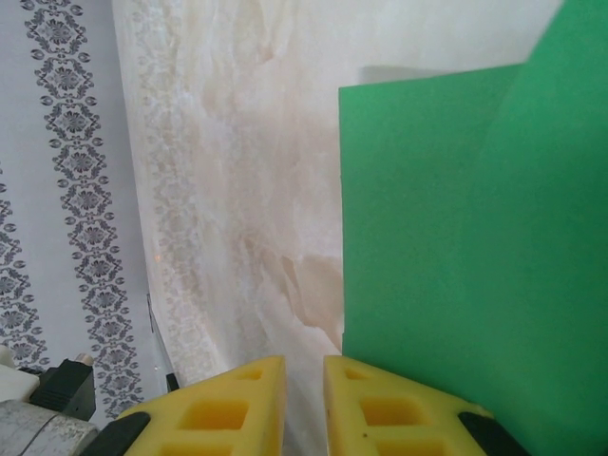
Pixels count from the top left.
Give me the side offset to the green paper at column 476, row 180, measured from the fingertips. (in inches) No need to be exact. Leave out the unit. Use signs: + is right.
+1
